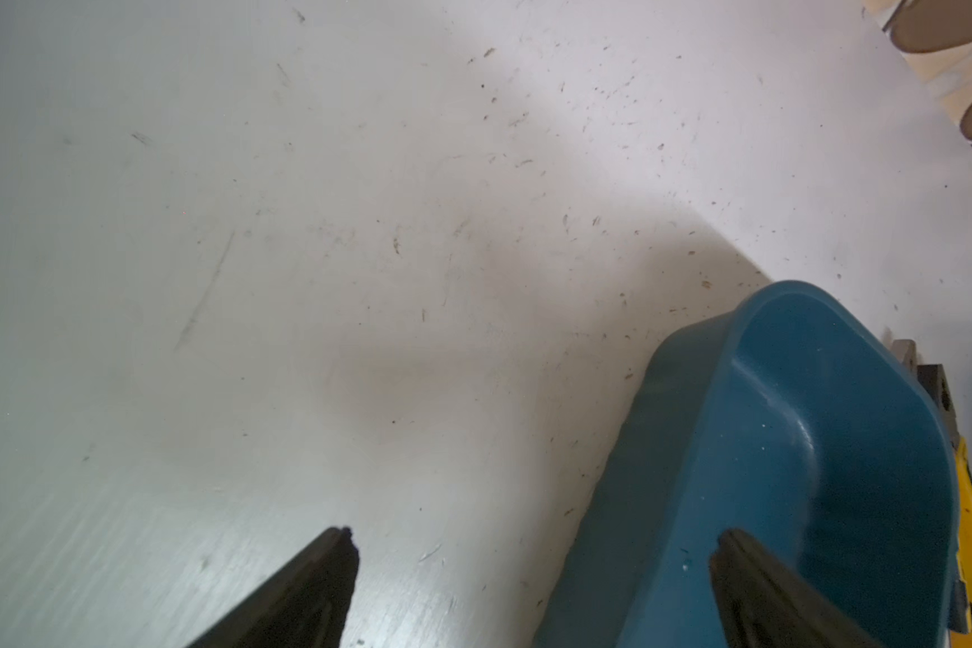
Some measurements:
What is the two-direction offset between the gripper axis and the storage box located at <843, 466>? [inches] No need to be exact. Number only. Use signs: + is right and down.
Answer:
[7, 3]
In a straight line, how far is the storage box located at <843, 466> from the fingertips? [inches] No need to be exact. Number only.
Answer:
9
